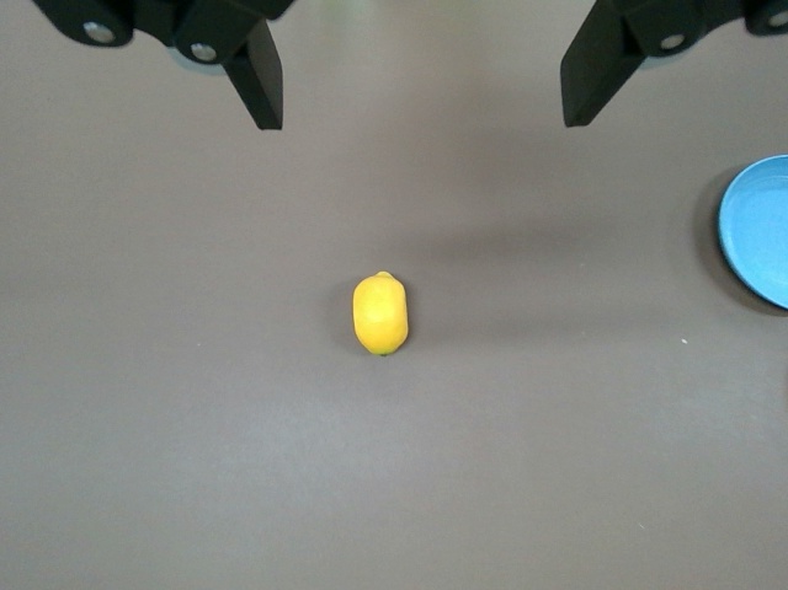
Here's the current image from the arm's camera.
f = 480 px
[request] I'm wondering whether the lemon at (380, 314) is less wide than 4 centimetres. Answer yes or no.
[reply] no
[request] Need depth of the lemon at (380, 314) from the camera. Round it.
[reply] about 49 centimetres
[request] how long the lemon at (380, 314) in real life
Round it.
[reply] about 9 centimetres
